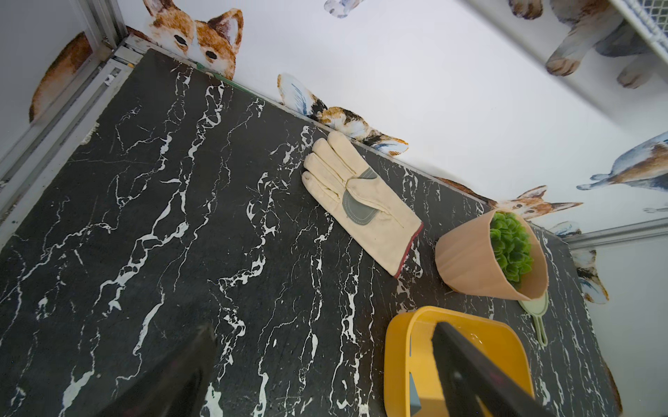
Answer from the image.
[request] Sideways distance, fingertips to the cream work glove at (342,181)? Reply in plain English.
[reply] I'd say 27 mm to the right.
[request] What's the distance to the cream work glove at (342,181) from the camera position? Reply in plain English.
[reply] The cream work glove at (342,181) sits about 410 mm away.
